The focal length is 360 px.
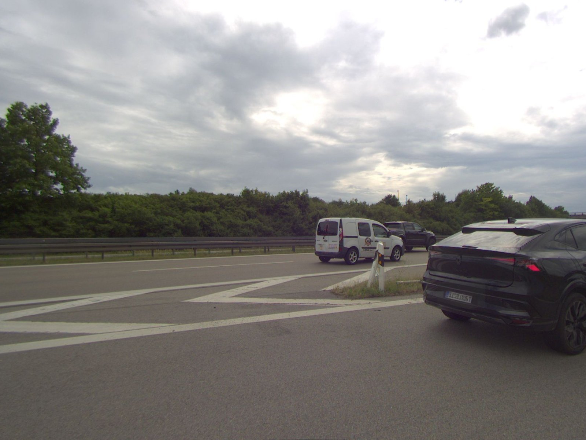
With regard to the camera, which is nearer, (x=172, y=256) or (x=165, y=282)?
(x=165, y=282)

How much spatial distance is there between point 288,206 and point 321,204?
11112mm

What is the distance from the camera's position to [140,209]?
34450 mm

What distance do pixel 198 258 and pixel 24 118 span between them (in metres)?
26.9

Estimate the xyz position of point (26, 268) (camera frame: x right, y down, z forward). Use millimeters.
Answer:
(-7994, 1425, 11280)

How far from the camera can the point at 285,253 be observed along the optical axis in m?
13.0

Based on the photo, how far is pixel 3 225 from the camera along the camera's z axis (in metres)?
29.4

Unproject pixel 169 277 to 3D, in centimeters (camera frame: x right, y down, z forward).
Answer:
(-323, 144, 961)

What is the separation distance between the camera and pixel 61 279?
9.10 m

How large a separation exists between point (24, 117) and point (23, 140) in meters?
1.92

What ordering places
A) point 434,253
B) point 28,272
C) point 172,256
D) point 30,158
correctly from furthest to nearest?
point 30,158
point 172,256
point 28,272
point 434,253

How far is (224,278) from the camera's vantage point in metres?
9.36

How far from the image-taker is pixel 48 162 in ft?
102

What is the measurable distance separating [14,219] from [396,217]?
154 ft

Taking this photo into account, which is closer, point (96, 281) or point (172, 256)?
point (96, 281)

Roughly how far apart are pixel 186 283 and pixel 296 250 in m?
4.99

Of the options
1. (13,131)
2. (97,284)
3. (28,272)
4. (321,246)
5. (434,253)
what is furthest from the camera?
(13,131)

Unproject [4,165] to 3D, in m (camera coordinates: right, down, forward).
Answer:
(-22.40, -4.10, 29.34)

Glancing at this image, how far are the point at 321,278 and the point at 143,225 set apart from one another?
29039 millimetres

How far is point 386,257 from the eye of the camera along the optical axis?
4.14m

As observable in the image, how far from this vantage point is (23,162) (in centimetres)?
2934

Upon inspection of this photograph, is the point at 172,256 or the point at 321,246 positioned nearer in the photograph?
the point at 321,246

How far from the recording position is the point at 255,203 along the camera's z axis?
152 ft
